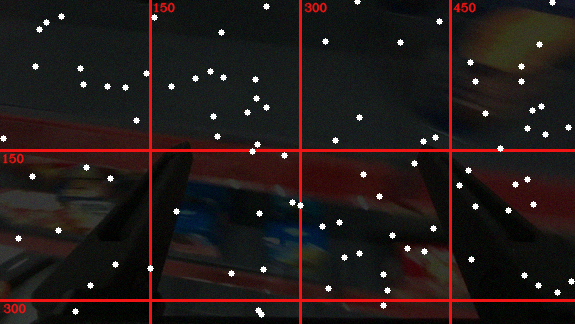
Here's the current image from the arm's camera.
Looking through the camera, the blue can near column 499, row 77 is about 229 millimeters away.
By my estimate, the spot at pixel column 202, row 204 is 543 millimeters from the camera.
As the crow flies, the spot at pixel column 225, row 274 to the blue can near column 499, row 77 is 542 millimeters.
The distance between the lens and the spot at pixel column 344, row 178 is 273 millimeters.
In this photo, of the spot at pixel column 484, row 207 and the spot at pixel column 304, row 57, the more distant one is the spot at pixel column 304, row 57.
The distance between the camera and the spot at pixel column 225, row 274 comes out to 584 millimeters.
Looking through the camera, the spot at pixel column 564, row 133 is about 272 millimeters away.
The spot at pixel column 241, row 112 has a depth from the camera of 284 millimeters.
